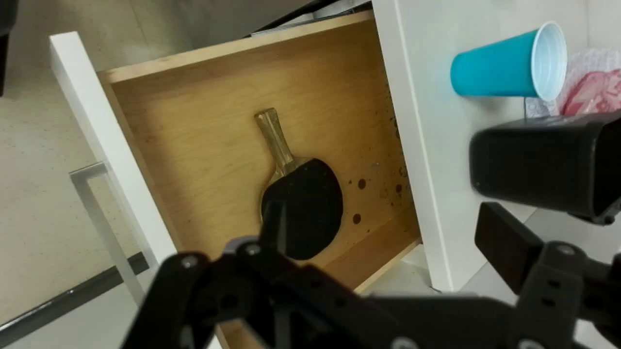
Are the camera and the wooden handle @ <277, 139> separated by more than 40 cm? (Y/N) Y.
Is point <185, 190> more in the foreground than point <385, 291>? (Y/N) Y.
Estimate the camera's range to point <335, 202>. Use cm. 60.6
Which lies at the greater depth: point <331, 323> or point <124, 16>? point <124, 16>
